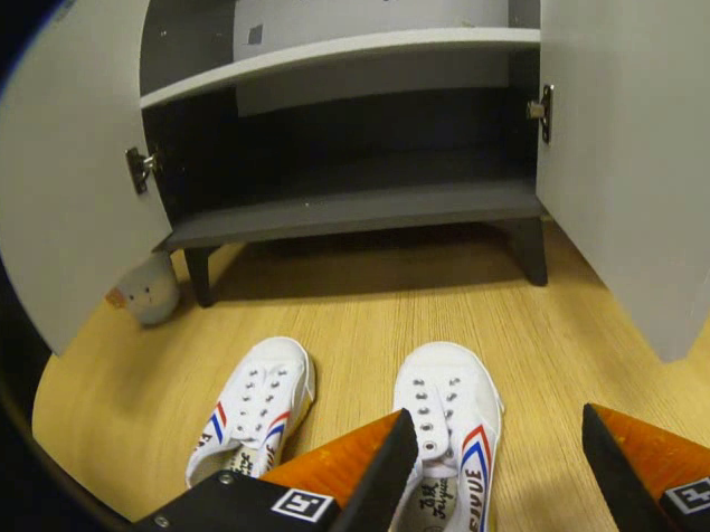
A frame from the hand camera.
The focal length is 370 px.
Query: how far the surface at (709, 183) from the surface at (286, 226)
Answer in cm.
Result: 34.8 centimeters.
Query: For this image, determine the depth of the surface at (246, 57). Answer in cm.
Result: 55.1 centimeters.
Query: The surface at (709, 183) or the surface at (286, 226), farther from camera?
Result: The surface at (286, 226).
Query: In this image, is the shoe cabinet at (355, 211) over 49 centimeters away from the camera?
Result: No.
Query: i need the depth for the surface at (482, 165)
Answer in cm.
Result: 43.7 centimeters.
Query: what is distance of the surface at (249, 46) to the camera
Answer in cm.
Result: 53.7 centimeters.
